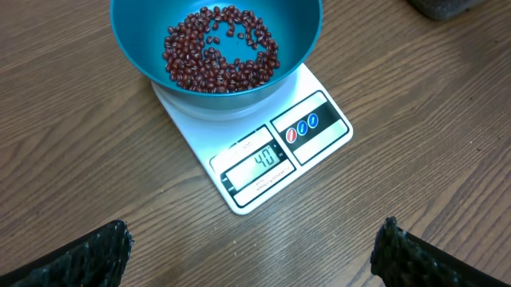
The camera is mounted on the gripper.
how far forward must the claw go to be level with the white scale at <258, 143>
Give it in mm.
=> It's 160 mm.
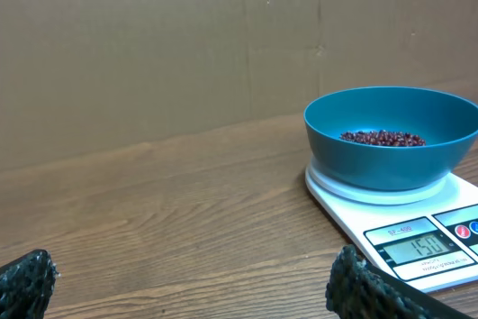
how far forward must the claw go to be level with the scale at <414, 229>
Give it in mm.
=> It's 152 mm.
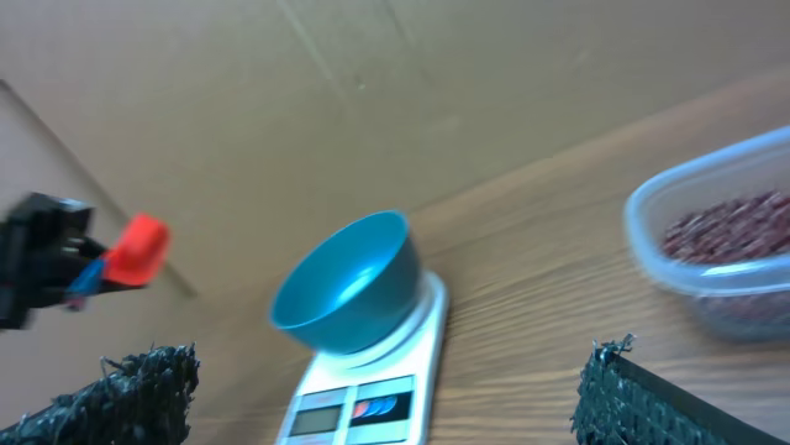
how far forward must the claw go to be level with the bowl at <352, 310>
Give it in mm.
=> It's 199 mm.
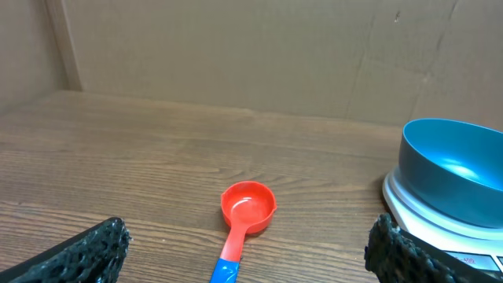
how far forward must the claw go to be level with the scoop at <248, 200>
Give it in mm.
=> It's 188 mm.
